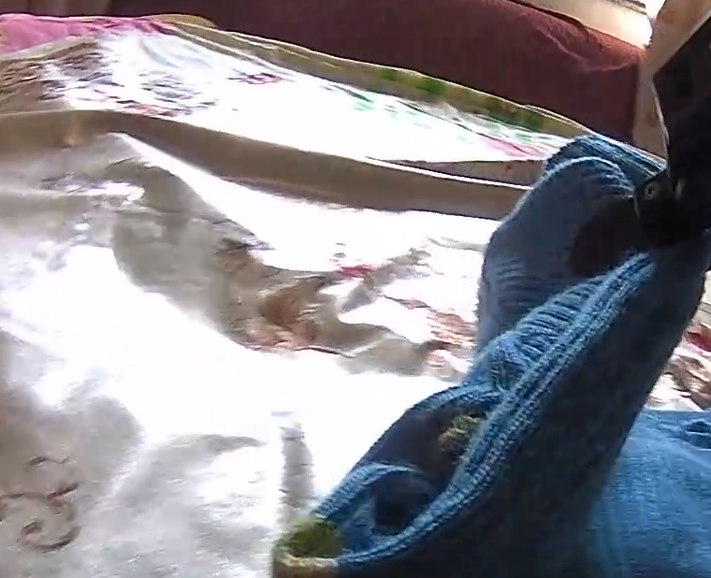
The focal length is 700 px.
**Question:** The spot at pixel x=317, y=465 vs the spot at pixel x=703, y=568, which is nearer the lens?
**Answer:** The spot at pixel x=703, y=568.

**Question:** What's the length of the vector from the spot at pixel x=389, y=354 to the spot at pixel x=317, y=465?
**Answer:** 0.096 m.

**Question:** The spot at pixel x=389, y=354 — depth?
**Answer:** 0.328 m.

**Question:** Give me the range from the camera to the spot at pixel x=294, y=177.
**Answer:** 0.513 m.

